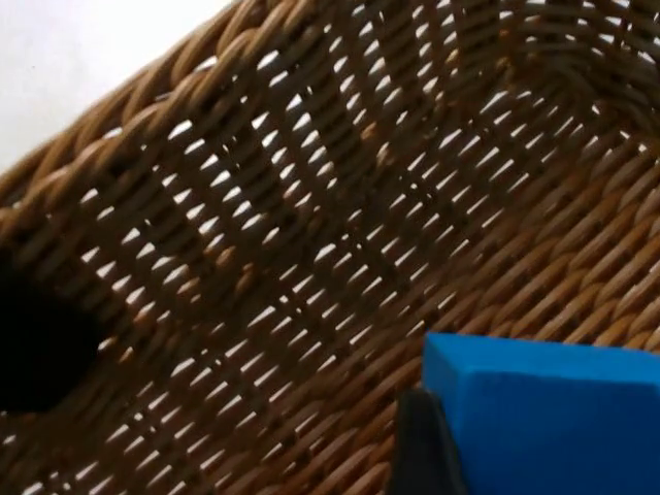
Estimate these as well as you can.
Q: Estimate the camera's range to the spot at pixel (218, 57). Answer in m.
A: 0.136
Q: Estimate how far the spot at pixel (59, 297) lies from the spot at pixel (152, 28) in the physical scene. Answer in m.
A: 0.306
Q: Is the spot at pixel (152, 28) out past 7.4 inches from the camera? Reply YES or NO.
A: YES
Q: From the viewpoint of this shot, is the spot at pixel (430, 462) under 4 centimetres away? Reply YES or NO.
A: NO
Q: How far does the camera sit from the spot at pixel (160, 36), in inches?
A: 15.0
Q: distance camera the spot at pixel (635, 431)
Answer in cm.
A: 9.5
